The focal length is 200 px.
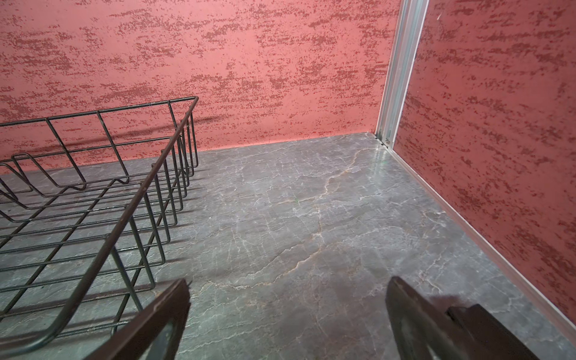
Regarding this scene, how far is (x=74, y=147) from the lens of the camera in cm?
44.8

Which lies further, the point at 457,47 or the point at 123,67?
the point at 123,67

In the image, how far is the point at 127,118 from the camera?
1.391ft

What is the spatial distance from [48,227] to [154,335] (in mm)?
374

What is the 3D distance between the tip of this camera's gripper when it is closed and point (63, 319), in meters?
0.10

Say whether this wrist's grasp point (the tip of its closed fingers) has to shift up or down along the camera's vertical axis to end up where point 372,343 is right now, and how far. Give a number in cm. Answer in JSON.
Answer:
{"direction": "down", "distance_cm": 8.2}

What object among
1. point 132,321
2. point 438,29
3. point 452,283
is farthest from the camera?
point 438,29

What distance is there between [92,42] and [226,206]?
0.36m

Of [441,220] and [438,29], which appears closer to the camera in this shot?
[441,220]

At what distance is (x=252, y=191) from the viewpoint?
329 millimetres

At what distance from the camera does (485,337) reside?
14.5cm

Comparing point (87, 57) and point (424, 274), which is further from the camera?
point (87, 57)

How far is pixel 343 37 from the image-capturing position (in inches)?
15.17

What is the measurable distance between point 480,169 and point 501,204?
0.159 feet

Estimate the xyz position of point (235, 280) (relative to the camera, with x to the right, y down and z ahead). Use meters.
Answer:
(-0.053, 0.107, 0.218)

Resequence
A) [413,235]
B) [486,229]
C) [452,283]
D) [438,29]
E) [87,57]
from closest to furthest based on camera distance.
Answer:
1. [452,283]
2. [413,235]
3. [486,229]
4. [438,29]
5. [87,57]

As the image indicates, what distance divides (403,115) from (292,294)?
1.360 feet

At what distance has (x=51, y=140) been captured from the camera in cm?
43.5

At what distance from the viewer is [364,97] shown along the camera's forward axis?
453mm

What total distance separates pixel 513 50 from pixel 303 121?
1.065 feet

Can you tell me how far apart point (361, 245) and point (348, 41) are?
35.4cm

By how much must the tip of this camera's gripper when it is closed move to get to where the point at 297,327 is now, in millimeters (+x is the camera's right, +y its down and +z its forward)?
(13, 78, 87)

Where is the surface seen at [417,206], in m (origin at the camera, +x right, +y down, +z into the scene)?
(0.185, 0.042, 0.281)

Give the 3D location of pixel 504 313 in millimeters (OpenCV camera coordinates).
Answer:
(194, 114, 178)

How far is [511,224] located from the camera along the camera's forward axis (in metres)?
0.25

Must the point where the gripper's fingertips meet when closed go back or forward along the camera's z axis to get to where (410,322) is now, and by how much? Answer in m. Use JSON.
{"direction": "back", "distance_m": 0.020}

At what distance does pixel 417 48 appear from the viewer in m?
0.38
